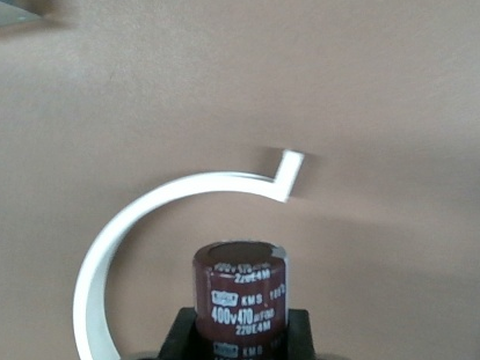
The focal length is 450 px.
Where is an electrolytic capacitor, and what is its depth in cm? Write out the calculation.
Pixel: (240, 321)
Endpoints: (196, 327), (287, 323)
Size in the image = √((287 − 196)² + (327 − 323)²) = 91 px
Actual size ≈ 2.8 cm
Distance from the camera = focal length × actual size / size in the image = 450 × 2.8 / 91 = 13.8 cm
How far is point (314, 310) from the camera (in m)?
0.256
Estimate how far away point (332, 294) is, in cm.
25.4
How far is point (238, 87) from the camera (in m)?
0.237
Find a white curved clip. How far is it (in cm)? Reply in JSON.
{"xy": [100, 257], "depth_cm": 23.1}
